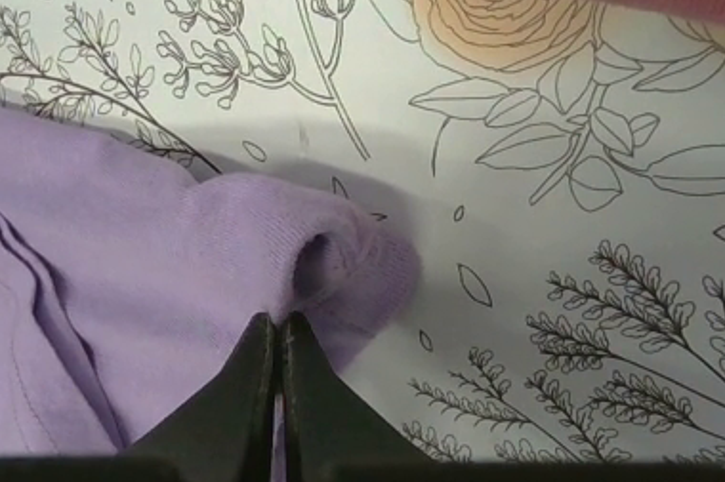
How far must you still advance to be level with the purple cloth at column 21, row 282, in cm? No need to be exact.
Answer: 5 centimetres along the approach axis.
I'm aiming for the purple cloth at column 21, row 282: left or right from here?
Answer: Going by the photo, left.
